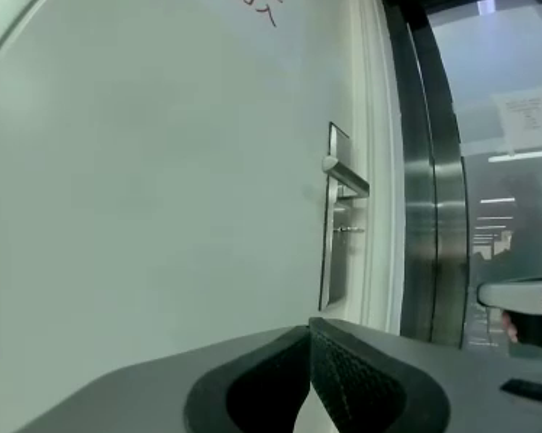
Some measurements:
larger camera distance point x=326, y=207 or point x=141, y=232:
point x=326, y=207
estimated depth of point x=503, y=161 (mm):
469
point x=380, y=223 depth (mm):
411
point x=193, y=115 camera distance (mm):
211
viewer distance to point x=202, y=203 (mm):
216
